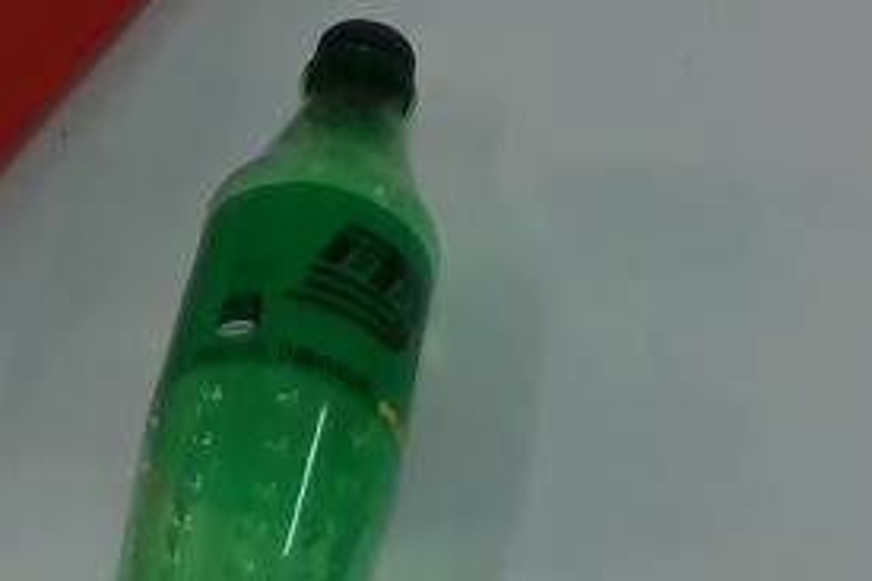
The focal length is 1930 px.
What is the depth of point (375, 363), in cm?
44.7
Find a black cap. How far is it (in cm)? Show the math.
Position in the image: (363, 58)
Opposite edges: (315, 52), (415, 72)
Size in pixels = sqrt((415 - 315)^2 + (72 - 52)^2) = 102 px
Physical size: about 2.8 cm
Distance = focal length * physical size / size in pixels = 1930 * 2.8 / 102 = 53.0 cm
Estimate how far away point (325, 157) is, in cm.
48.4
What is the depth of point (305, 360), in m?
0.438
